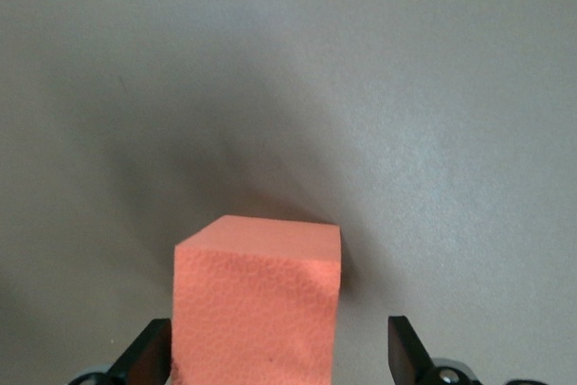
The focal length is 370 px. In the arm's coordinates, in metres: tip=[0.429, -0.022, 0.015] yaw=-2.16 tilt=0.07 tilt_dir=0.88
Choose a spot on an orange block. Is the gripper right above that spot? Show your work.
Orange block: at (256, 295)
Going straight down, the gripper lands at: (281, 321)
Offset right in the image: about -0.003 m
Offset up in the image: about 0.028 m
Image right, in the arm's axes = (cos(yaw), sin(yaw)) = (cos(-2.16), sin(-2.16)) = (-0.556, -0.831)
Image up, in the arm's axes = (-sin(yaw), cos(yaw)) = (0.831, -0.556)
Move = offset right * image right + offset up * image up = -0.003 * (-0.556, -0.831) + 0.028 * (0.831, -0.556) = (0.025, -0.013) m
Goal = tip + move = (0.429, -0.022) + (0.025, -0.013) = (0.454, -0.035) m
Length of the move = sqrt(0.025^2 + (-0.013)^2) = 0.028 m
Lined up (within 0.02 m)? 0.028 >= 0.02, so no
